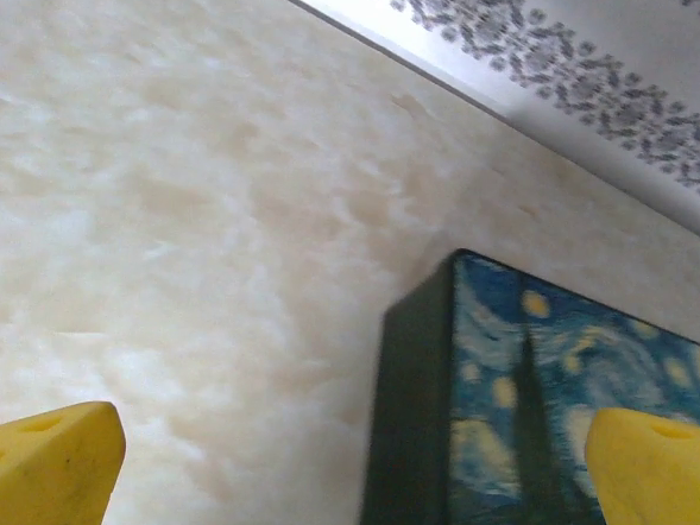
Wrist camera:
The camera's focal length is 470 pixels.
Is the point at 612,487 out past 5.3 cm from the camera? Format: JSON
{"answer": true}

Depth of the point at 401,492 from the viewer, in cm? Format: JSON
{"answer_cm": 22.4}

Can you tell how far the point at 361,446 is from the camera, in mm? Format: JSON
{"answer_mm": 279}

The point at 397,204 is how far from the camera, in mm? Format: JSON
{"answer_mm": 382}

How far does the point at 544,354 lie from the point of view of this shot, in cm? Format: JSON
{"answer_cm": 24.4}

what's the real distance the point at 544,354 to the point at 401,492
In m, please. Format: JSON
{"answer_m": 0.102}

